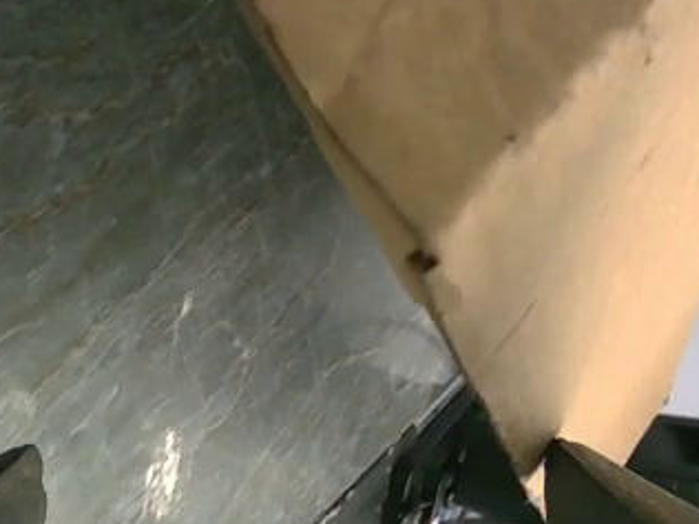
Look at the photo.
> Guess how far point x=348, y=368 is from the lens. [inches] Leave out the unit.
12.8
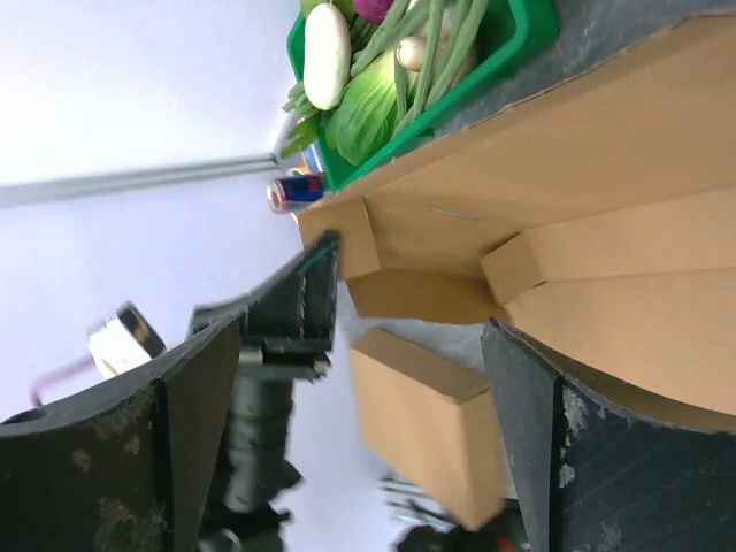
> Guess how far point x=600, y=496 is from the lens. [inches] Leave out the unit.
3.1
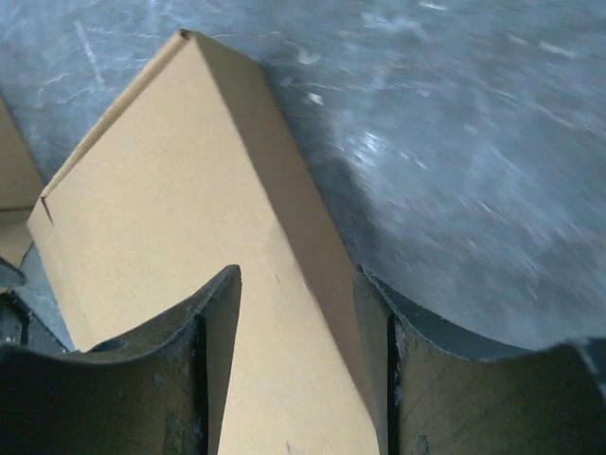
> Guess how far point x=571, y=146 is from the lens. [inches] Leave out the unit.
6.4
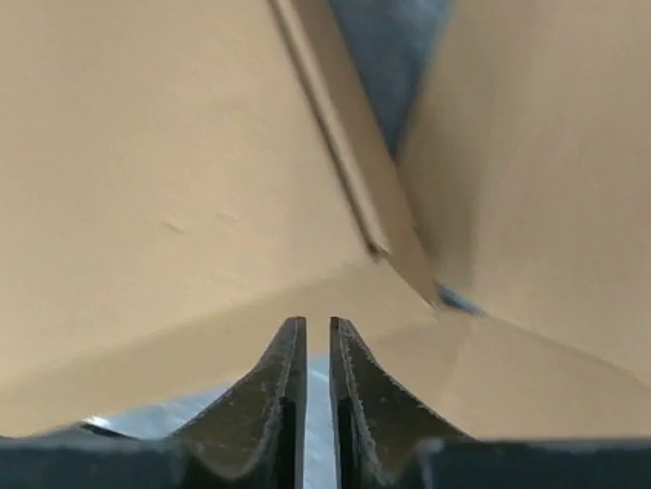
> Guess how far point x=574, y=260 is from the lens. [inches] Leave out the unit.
10.0
